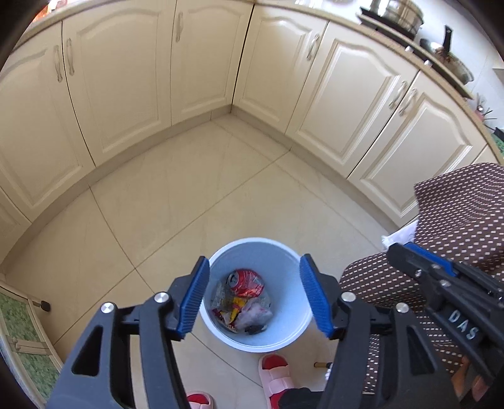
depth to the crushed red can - 21 inches
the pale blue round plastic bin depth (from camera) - 19 inches
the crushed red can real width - 5 inches
